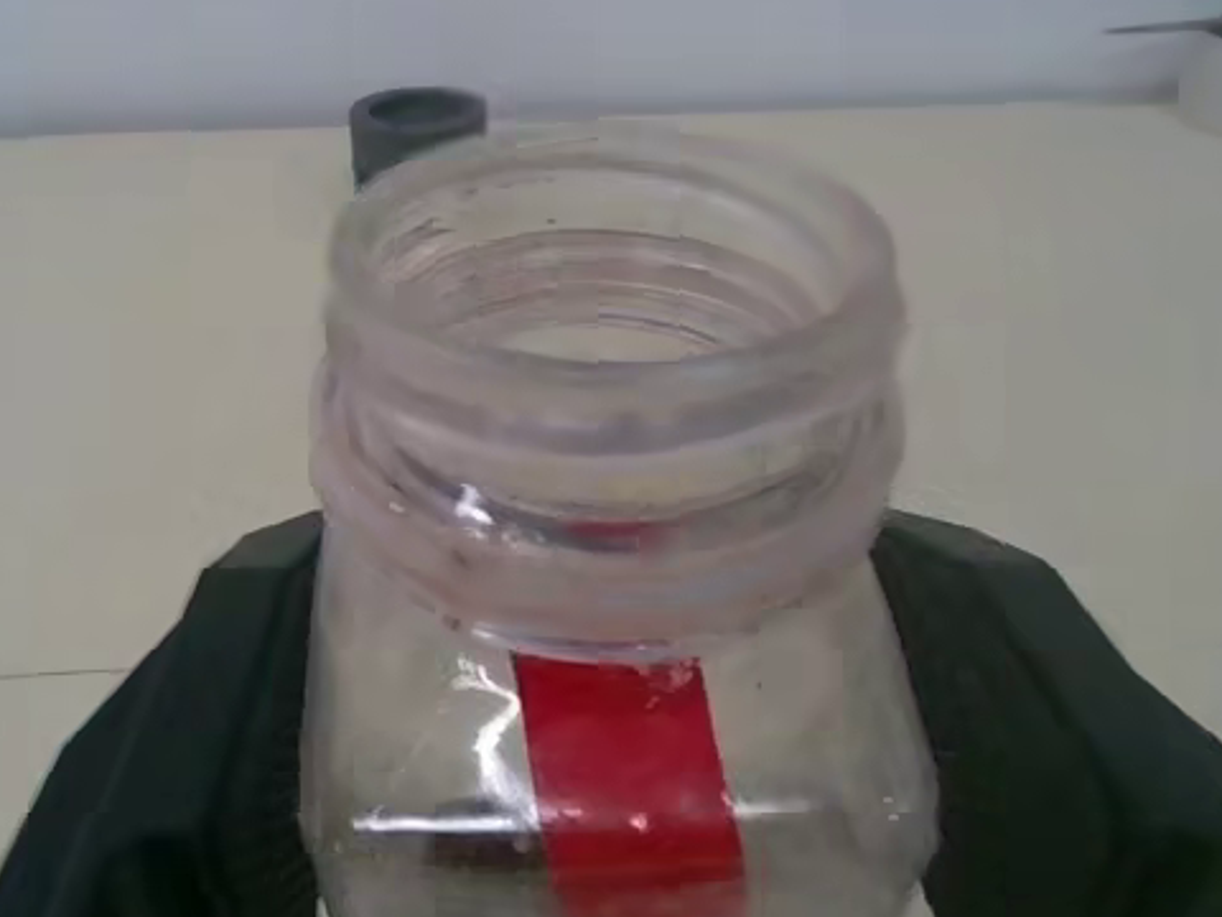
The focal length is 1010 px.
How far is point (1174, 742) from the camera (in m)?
0.06
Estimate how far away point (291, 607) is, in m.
0.07
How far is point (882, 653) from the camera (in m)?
0.07
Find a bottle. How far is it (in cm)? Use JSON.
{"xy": [622, 778], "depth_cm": 6.5}
